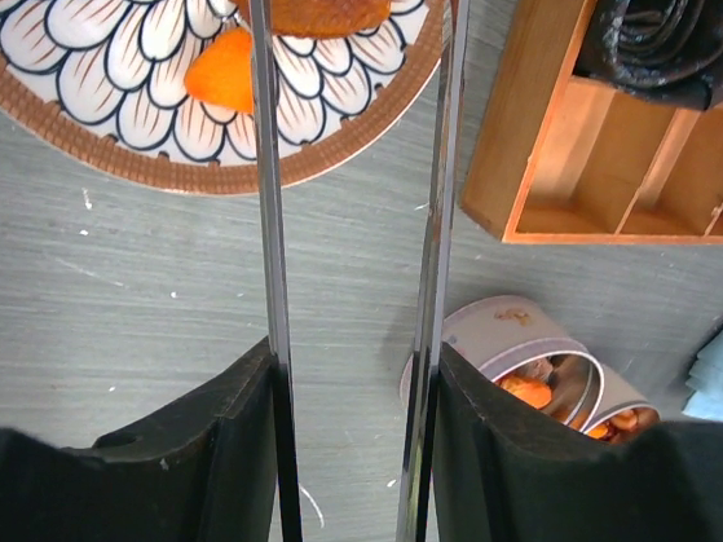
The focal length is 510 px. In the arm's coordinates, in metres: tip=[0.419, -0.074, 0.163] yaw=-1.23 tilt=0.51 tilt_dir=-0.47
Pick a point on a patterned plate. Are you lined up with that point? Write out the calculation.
Patterned plate: at (83, 56)
Going straight down, the gripper lands at: (252, 188)
Error right in the picture ≈ -0.063 m
Error up in the picture ≈ 0.067 m
Picture right, in the arm's axes = (cos(yaw), sin(yaw)) = (cos(-1.23), sin(-1.23)) = (0.334, -0.942)
Picture up, in the arm's axes = (-sin(yaw), cos(yaw)) = (0.942, 0.334)
Move = error right × picture right + error up × picture up = -0.063 × (0.334, -0.942) + 0.067 × (0.942, 0.334) = (0.042, 0.082) m
Target = tip + move = (0.419, -0.074) + (0.042, 0.082) = (0.461, 0.008) m
Length of the move = √(0.042² + 0.082²) = 0.092 m
Lined up (within 0.02 m)? 0.092 ≥ 0.02, so no
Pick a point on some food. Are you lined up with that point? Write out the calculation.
Food: at (219, 78)
Going straight down, the gripper lands at: (252, 188)
Error right in the picture ≈ -0.014 m
Error up in the picture ≈ 0.058 m
Picture right, in the arm's axes = (cos(yaw), sin(yaw)) = (cos(-1.23), sin(-1.23)) = (0.334, -0.942)
Picture up, in the arm's axes = (-sin(yaw), cos(yaw)) = (0.942, 0.334)
Move = error right × picture right + error up × picture up = -0.014 × (0.334, -0.942) + 0.058 × (0.942, 0.334) = (0.050, 0.033) m
Target = tip + move = (0.419, -0.074) + (0.050, 0.033) = (0.469, -0.041) m
Length of the move = √(0.050² + 0.033²) = 0.060 m
Lined up (within 0.02 m)? 0.060 ≥ 0.02, so no
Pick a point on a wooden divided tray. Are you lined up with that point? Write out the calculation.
Wooden divided tray: at (581, 162)
Going straight down, the gripper lands at: (252, 188)
Error right in the picture ≈ 0.213 m
Error up in the picture ≈ -0.006 m (measured parallel to the ground, though from here the point appears above the landing spot)
Picture right, in the arm's axes = (cos(yaw), sin(yaw)) = (cos(-1.23), sin(-1.23)) = (0.334, -0.942)
Picture up, in the arm's axes = (-sin(yaw), cos(yaw)) = (0.942, 0.334)
Move = error right × picture right + error up × picture up = 0.213 × (0.334, -0.942) + (-0.006) × (0.942, 0.334) = (0.065, -0.203) m
Target = tip + move = (0.419, -0.074) + (0.065, -0.203) = (0.484, -0.277) m
Length of the move = √(0.065² + (-0.203)²) = 0.213 m
Lined up (within 0.02 m)? 0.213 ≥ 0.02, so no
